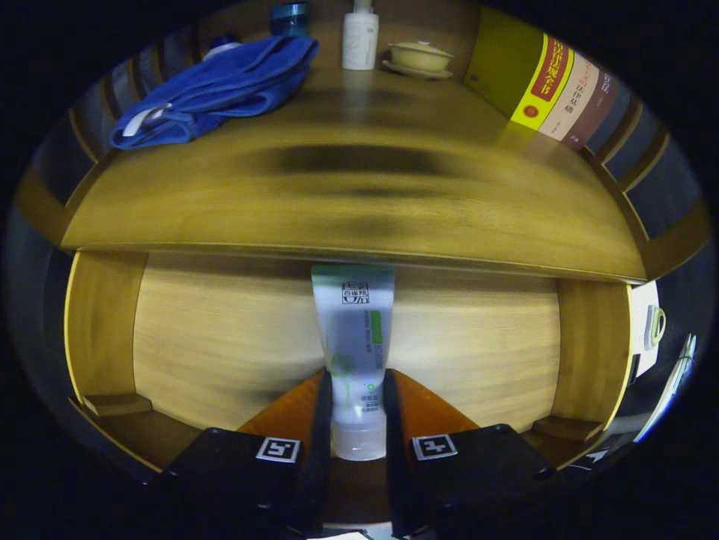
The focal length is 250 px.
(1) How far into the scene is the spot at [189, 419], counting from the camera in cm?
Solution: 15.4 cm
(2) What's the 3D distance the spot at [192, 382] to the spot at [287, 420] in cm?
Solution: 16.4 cm
(3) How far off is the spot at [293, 433] from whoever took this picture in cm?
Solution: 6.8 cm
(4) What's the z-distance of the spot at [214, 118] from the camera in cm?
Solution: 13.6 cm
(5) Please give distance of the spot at [213, 128] from the spot at [293, 433]. Answer in cm.
Solution: 23.7 cm
